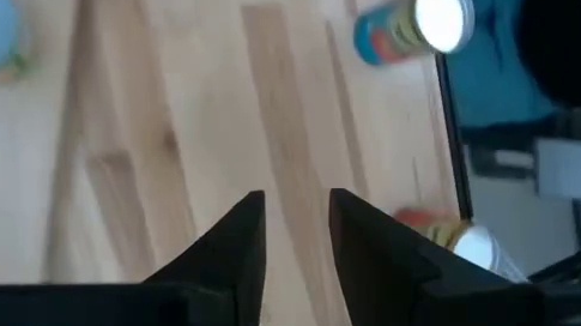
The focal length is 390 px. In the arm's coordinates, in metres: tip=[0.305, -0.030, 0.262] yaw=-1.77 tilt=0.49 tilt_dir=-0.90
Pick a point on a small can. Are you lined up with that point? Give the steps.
Small can: pixel (423, 23)
Going straight down, the gripper lands at: (179, 167)
Error right in the picture ~ 0.205 m
Error up in the picture ~ 0.129 m
Picture right, in the arm's axes = (cos(yaw), sin(yaw)) = (cos(-1.77), sin(-1.77)) = (-0.198, -0.980)
Picture up, in the arm's axes = (-sin(yaw), cos(yaw)) = (0.980, -0.198)
Move = error right * picture right + error up * picture up = 0.205 * (-0.198, -0.980) + 0.129 * (0.980, -0.198) = (0.086, -0.226) m
Target = tip + move = (0.305, -0.030) + (0.086, -0.226) = (0.391, -0.256) m
Length of the move = sqrt(0.086**2 + (-0.226)**2) = 0.242 m
Lined up (within 0.02 m)? 0.242 >= 0.02, so no
